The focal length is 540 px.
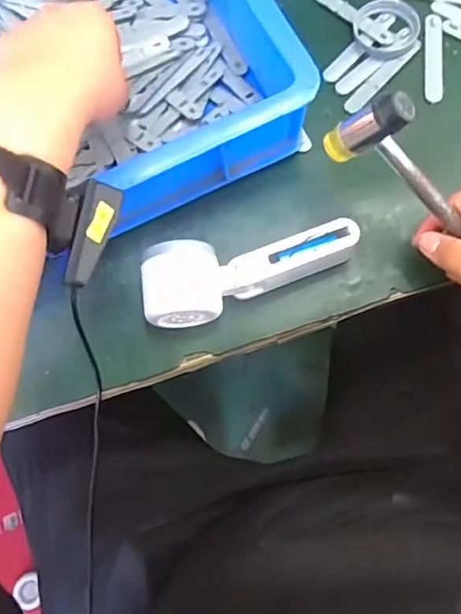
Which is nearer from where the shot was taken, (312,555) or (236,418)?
(312,555)

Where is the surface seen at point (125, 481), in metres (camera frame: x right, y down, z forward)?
(-0.093, 0.154, 0.493)

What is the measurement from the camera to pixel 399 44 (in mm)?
475

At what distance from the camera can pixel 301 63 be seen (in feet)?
1.254

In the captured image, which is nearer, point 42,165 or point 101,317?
point 42,165

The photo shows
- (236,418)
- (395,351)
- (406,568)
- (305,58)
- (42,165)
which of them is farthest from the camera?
(236,418)

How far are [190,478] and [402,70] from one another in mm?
427

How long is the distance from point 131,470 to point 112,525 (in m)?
0.047

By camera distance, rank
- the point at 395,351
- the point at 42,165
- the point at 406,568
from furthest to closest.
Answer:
the point at 395,351 > the point at 406,568 > the point at 42,165

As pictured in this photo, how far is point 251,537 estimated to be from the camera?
0.419 m

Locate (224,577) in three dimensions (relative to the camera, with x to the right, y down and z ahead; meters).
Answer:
(-0.004, 0.181, 0.376)

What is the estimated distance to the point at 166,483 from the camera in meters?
0.513

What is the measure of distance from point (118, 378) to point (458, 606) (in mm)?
274

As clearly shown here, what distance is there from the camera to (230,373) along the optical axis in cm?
116.8

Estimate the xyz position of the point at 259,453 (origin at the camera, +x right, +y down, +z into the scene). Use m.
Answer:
(0.058, 0.292, 1.105)

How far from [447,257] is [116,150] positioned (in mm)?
281

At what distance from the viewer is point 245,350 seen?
0.427 m

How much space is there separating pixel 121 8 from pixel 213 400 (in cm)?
81.7

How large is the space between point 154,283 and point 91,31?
0.581ft

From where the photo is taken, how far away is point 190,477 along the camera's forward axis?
52.8cm

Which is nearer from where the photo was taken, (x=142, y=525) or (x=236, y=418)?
(x=142, y=525)

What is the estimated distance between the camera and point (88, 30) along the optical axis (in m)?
0.344

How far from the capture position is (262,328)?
435mm
